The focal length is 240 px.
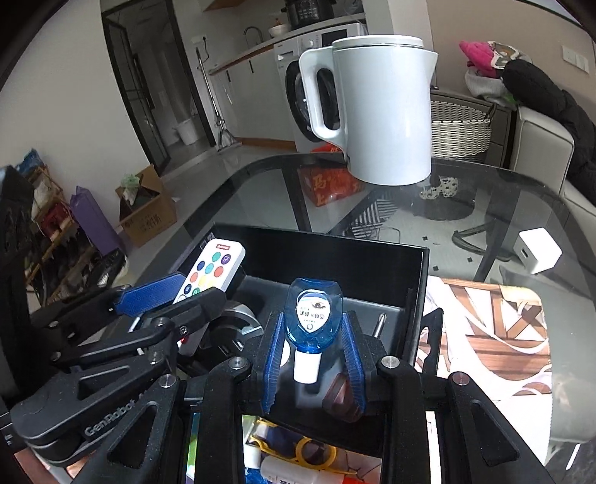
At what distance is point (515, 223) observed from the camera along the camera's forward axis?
215mm

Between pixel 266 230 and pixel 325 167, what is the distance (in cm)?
27.8

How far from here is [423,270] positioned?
0.392 feet

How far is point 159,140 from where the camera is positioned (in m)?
2.260

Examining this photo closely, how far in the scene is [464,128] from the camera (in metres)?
0.570

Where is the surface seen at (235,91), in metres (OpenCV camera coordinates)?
(-0.571, -1.347, 1.758)

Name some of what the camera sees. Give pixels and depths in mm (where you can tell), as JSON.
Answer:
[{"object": "small white cube-shaped charger", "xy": [539, 251]}, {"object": "white cap", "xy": [307, 367], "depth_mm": 105}, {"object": "remote", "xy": [212, 272], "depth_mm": 150}]

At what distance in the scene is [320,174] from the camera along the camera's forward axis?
1.302 feet

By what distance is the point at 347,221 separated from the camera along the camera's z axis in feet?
0.939

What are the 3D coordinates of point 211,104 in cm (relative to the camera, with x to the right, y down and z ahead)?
(-88.8, -140.8, 199.9)

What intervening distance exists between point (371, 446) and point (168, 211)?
150.9 cm

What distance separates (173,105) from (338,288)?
422.1 centimetres

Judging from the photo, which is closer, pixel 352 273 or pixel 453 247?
pixel 352 273

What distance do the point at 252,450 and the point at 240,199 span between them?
37.2 cm

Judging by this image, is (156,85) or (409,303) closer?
(409,303)

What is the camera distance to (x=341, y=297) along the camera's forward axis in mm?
117

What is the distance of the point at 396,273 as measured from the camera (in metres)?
0.148

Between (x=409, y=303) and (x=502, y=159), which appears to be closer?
(x=409, y=303)
